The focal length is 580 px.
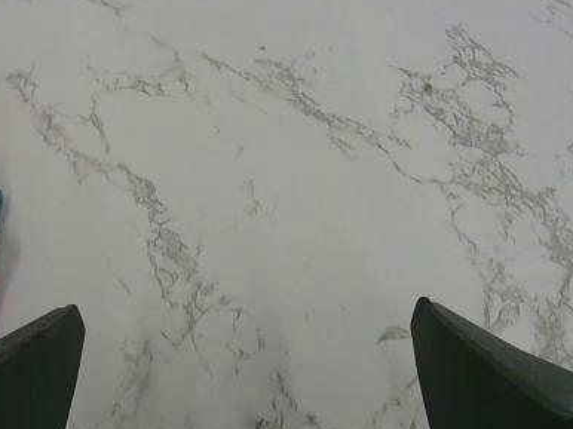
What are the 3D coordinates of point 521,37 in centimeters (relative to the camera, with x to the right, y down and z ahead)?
(13.1, -9.8, 33.7)

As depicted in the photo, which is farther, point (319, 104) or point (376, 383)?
point (319, 104)

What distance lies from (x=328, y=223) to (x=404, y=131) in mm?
68

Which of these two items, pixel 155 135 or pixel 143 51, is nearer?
pixel 155 135

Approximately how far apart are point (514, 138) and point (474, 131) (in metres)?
0.020

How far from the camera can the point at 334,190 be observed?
10.57 inches

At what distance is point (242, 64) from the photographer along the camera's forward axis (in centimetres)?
30.8

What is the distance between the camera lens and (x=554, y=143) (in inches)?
11.62

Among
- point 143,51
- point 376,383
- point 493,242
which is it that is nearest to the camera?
point 376,383

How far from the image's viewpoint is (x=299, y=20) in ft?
1.087

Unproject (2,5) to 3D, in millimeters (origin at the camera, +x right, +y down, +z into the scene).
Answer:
(-159, -117, 320)

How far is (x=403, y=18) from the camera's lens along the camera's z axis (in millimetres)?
339

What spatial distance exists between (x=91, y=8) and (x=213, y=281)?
0.605 feet

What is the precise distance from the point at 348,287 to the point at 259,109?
0.342ft

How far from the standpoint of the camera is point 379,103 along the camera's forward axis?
0.301 meters

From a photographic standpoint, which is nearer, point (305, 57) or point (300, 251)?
point (300, 251)

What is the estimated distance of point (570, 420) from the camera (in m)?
0.077

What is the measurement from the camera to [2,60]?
297 mm

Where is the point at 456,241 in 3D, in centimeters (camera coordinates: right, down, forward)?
(7.4, 1.2, 25.9)

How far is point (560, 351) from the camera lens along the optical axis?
234 millimetres

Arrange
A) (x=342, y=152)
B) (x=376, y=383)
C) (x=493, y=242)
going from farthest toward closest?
(x=342, y=152) > (x=493, y=242) > (x=376, y=383)

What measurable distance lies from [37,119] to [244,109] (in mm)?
100

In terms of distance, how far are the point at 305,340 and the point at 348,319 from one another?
0.020 m
